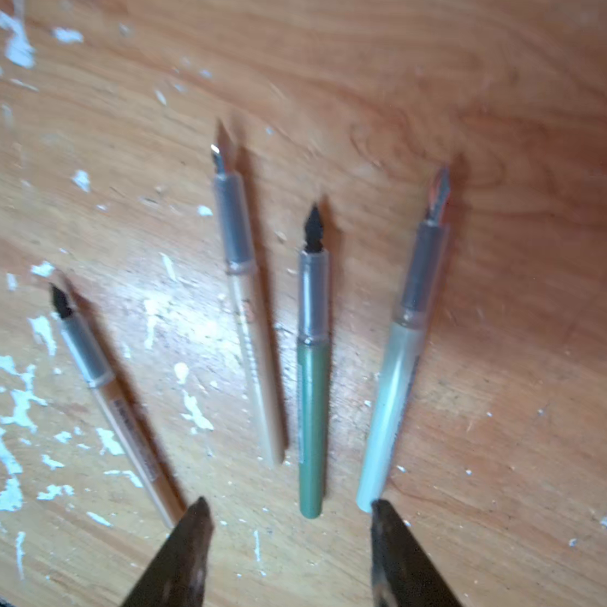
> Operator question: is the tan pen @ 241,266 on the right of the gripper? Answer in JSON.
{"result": false}
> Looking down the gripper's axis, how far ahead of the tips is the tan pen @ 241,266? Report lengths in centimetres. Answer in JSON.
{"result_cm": 5.8}
